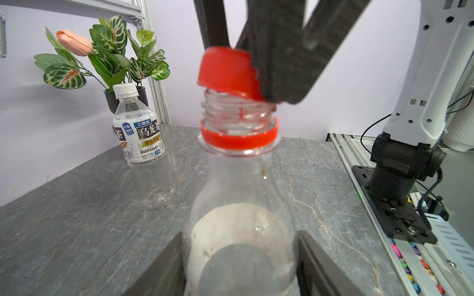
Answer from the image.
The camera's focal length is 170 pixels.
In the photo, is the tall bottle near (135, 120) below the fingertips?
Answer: no
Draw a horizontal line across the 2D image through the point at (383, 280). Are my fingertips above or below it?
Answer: above
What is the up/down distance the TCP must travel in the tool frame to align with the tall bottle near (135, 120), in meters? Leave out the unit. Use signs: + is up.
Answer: 0.007
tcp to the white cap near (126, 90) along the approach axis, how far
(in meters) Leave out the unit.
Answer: 0.187
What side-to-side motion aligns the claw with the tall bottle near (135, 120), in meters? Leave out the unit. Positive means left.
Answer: 0.156
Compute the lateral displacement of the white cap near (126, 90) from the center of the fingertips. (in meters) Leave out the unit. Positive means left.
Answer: 0.165
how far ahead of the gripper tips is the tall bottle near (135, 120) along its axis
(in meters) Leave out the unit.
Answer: 0.178
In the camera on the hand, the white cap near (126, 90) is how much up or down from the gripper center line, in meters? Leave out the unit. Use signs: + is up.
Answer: 0.046
